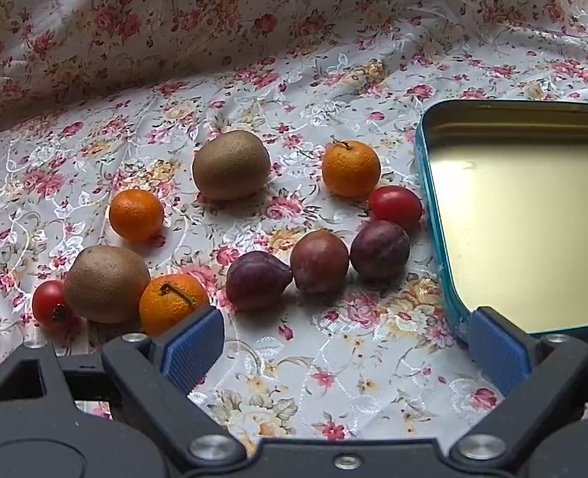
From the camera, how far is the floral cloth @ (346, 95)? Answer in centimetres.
41.5 centimetres.

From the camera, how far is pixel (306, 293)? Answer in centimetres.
28.6 centimetres.

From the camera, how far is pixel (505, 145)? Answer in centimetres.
35.0 centimetres.

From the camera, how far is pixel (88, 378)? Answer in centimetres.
9.2 centimetres.

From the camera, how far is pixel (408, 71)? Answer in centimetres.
44.4 centimetres.

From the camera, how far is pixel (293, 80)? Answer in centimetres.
43.3 centimetres.

